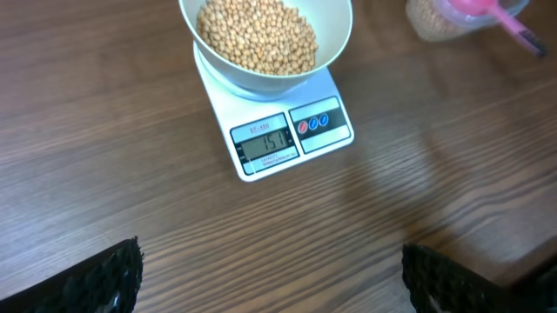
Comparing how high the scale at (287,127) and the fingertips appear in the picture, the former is higher.
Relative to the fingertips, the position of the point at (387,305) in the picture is lower.
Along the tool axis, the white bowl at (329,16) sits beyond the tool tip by 0.280 metres.
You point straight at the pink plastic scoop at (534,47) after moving 0.314 metres right and 0.042 metres up.
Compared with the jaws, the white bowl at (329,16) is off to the right.
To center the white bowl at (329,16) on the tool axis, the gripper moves 0.055 metres right and 0.076 metres up.
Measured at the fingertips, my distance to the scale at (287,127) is 0.243 metres.
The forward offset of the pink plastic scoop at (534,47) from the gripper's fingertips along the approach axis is 0.300 metres.
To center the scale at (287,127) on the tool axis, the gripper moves 0.009 metres right and 0.041 metres down.
